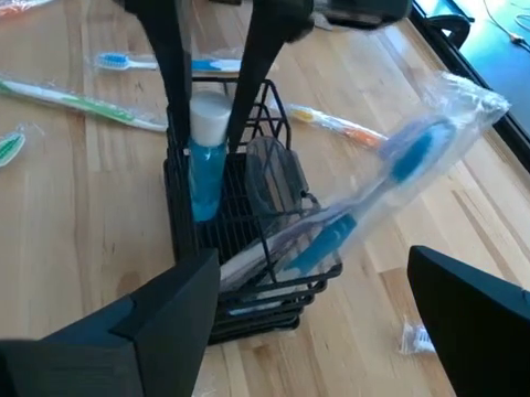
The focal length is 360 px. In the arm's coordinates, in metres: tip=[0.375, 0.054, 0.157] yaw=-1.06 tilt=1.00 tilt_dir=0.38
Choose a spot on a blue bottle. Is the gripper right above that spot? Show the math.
Blue bottle: at (211, 105)
Spot straight below the gripper: (251, 368)
Gap right in the picture ≈ -0.045 m
Gap up in the picture ≈ 0.096 m
Picture right, in the arm's axes = (cos(yaw), sin(yaw)) = (cos(-1.06), sin(-1.06)) = (0.489, -0.872)
Picture up, in the arm's axes = (-sin(yaw), cos(yaw)) = (0.872, 0.489)
Move = gap right × picture right + gap up × picture up = -0.045 × (0.489, -0.872) + 0.096 × (0.872, 0.489) = (0.062, 0.086) m
New position = tip + move = (0.375, 0.054) + (0.062, 0.086) = (0.437, 0.140) m
Distance to move = √(0.062² + 0.086²) = 0.106 m
Lined up (within 0.02 m)? 0.106 ≥ 0.02, so no
